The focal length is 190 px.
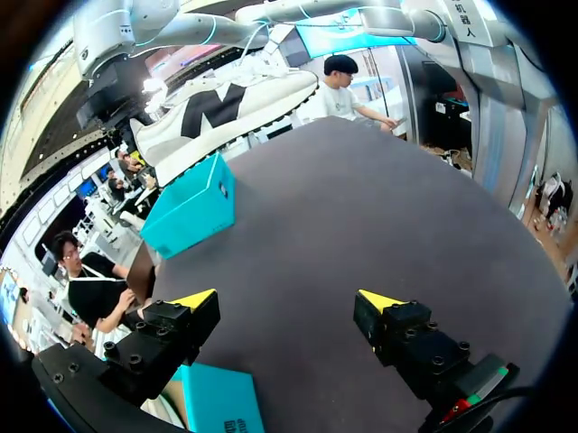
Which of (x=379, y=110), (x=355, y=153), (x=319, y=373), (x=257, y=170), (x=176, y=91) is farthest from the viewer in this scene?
(x=379, y=110)

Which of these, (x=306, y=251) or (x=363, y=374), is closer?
(x=363, y=374)

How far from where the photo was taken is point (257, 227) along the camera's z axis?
50.0cm

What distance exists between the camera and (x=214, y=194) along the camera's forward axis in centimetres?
49.8

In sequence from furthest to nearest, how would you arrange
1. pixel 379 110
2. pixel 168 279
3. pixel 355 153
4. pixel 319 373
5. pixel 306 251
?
pixel 379 110 > pixel 355 153 > pixel 168 279 > pixel 306 251 > pixel 319 373

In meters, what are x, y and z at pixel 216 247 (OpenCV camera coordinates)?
(-0.199, 0.075, 0.507)

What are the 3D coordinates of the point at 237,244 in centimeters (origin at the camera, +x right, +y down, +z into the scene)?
(-12.8, 6.2, 48.0)

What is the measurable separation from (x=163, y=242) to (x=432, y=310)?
2.276 feet

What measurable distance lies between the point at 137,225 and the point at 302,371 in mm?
2384

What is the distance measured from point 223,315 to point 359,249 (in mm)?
300

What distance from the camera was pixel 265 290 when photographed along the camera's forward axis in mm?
353

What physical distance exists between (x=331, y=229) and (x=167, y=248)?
0.513m

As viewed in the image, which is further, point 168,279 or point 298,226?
point 168,279

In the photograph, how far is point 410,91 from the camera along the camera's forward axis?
1195 millimetres

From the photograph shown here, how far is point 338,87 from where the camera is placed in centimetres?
113.9

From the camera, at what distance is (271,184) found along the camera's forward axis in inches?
25.30

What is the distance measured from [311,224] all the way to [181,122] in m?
0.335

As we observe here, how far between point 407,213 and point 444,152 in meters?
1.919

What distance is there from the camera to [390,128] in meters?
1.257

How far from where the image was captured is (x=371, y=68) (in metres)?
2.428

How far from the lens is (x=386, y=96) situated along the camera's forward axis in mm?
1639

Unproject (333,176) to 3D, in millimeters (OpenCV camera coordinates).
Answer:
(136, -131, 541)

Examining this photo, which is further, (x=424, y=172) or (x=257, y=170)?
(x=257, y=170)
